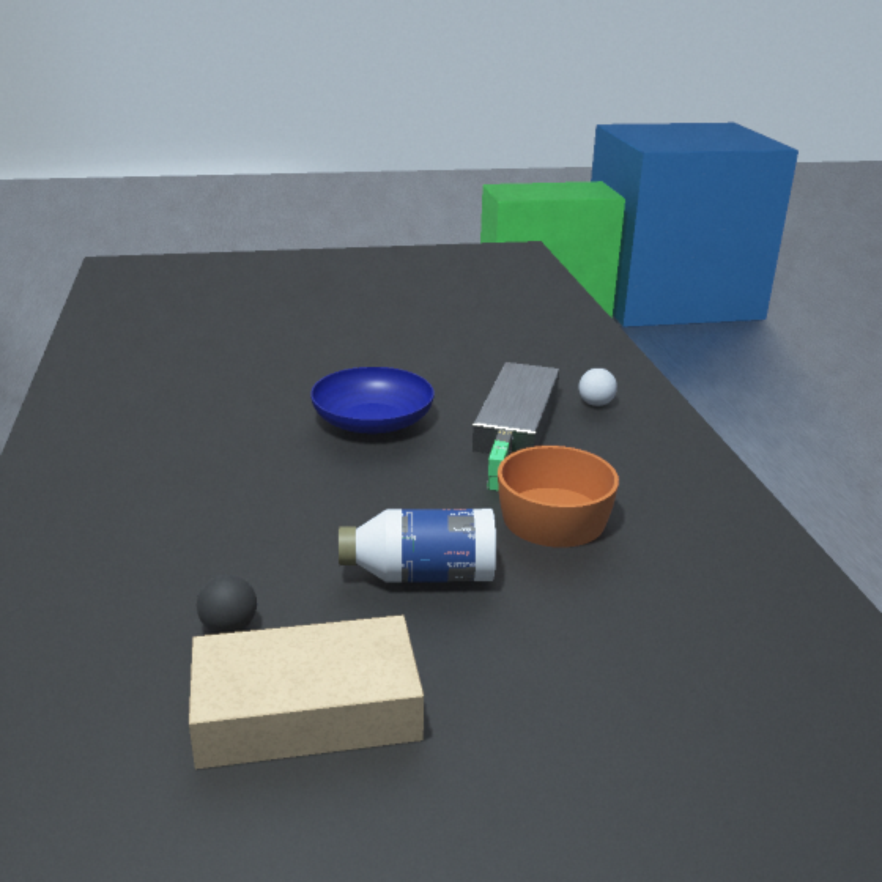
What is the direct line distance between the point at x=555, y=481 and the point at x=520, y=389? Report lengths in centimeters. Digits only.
15.4
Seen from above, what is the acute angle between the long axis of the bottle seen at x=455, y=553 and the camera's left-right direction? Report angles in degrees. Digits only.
3
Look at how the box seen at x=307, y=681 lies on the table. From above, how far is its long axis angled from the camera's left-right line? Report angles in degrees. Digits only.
11
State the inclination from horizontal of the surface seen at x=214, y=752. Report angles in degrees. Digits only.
90
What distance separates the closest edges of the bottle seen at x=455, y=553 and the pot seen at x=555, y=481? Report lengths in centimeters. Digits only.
3.2
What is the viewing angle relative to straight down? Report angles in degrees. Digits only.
61
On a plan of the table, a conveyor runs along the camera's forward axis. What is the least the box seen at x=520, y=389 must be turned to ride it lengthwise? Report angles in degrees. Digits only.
14
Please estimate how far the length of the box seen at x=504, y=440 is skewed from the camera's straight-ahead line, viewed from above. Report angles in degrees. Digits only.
11
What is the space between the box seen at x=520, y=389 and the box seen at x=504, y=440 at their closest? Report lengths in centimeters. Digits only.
0.7
